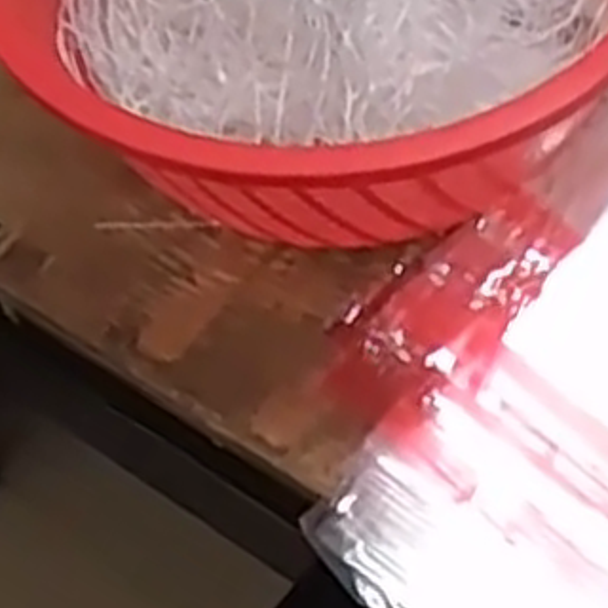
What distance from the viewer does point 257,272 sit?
0.356 m

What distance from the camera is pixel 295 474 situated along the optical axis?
0.328 meters

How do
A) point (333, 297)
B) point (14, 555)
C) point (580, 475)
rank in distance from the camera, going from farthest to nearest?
point (14, 555), point (333, 297), point (580, 475)

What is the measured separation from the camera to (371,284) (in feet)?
1.140

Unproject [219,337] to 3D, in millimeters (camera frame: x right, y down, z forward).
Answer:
(-22, 9, 348)

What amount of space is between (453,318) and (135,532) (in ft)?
3.455

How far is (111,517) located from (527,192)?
1.042 meters

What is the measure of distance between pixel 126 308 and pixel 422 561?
108 mm

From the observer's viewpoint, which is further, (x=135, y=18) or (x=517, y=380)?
(x=135, y=18)

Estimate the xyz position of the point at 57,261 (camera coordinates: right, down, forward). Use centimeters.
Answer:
(-6.7, -1.2, 36.6)

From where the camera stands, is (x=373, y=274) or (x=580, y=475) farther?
(x=373, y=274)

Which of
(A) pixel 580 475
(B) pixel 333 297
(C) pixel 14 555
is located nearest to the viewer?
(A) pixel 580 475

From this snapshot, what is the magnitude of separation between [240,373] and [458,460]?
63 mm

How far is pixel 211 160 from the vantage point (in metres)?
0.285

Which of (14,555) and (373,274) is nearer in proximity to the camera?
(373,274)

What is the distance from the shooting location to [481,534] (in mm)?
306

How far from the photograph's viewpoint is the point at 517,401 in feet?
1.046

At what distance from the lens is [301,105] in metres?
0.347

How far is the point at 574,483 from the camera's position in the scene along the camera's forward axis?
30.8cm

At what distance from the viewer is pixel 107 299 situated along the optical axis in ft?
1.175

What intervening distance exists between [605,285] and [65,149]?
16.2cm

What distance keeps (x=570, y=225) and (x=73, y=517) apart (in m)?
1.042

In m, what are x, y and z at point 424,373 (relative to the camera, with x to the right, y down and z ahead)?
(0.030, 0.017, 0.326)
